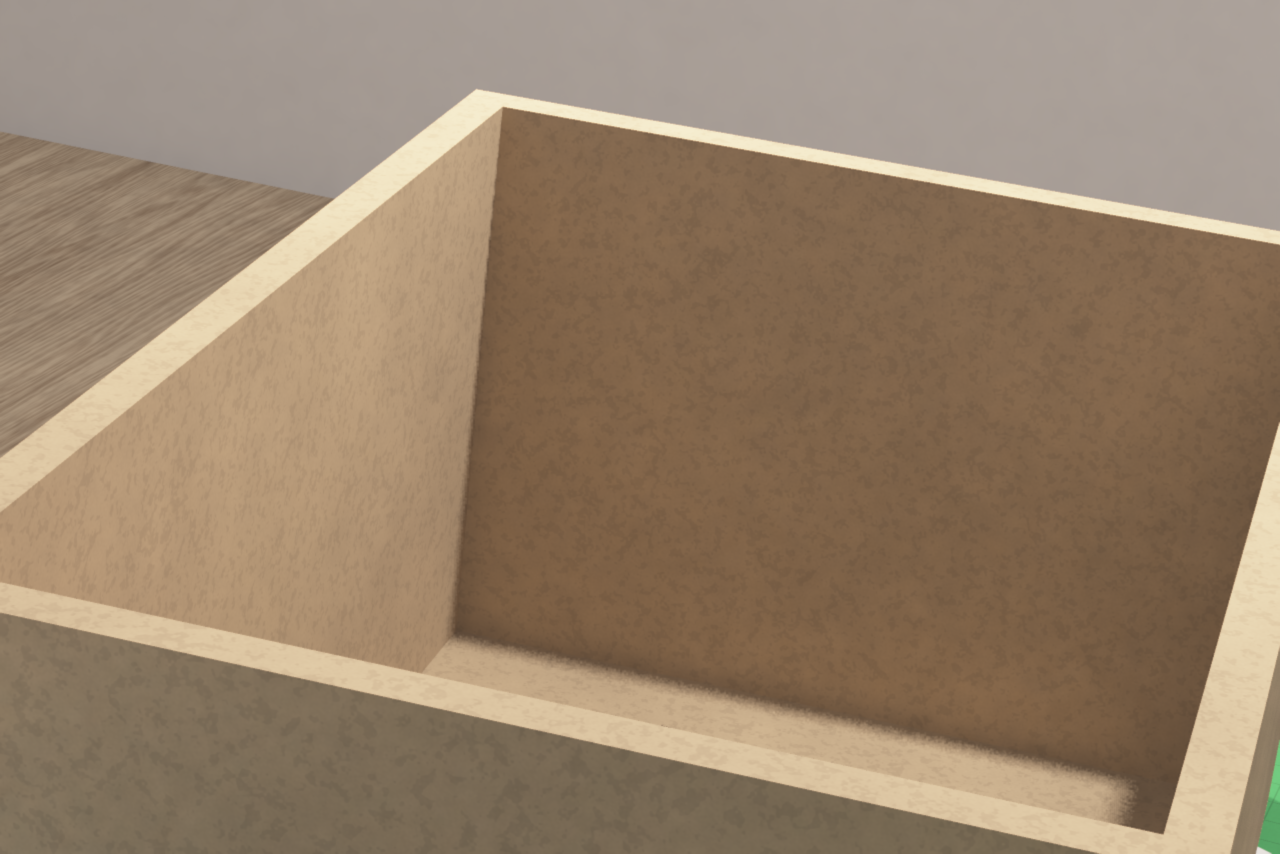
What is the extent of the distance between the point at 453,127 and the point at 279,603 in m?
0.161

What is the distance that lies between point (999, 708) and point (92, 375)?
8.896 feet

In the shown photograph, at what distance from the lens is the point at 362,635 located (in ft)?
3.017

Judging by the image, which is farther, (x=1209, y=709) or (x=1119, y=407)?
(x=1119, y=407)

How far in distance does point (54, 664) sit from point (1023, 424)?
395 millimetres

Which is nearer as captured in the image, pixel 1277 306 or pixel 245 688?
pixel 245 688

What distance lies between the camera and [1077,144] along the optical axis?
12.826 ft

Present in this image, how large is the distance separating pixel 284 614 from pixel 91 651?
0.234 meters

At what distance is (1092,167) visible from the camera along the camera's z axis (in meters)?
3.913

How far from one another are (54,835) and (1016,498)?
0.393 metres

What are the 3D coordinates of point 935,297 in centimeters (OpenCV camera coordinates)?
(8.3, -3.7, 93.9)

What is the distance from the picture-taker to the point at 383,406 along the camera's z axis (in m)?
0.898

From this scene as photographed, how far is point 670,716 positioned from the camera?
97.7cm

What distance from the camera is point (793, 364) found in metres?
0.957

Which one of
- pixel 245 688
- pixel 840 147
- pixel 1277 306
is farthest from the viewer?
pixel 840 147

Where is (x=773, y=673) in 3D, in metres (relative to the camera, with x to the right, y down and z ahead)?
(0.040, 0.074, 0.992)

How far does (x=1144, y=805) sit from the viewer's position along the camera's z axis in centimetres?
95.5

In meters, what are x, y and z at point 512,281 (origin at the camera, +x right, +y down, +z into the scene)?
(-0.037, -0.043, 0.972)

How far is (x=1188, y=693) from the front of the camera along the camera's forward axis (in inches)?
37.74

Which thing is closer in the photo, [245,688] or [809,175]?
[245,688]

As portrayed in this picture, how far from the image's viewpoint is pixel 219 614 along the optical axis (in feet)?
2.623

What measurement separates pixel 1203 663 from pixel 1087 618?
0.116 feet

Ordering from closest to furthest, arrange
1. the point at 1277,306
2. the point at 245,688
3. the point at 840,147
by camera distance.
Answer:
the point at 245,688
the point at 1277,306
the point at 840,147
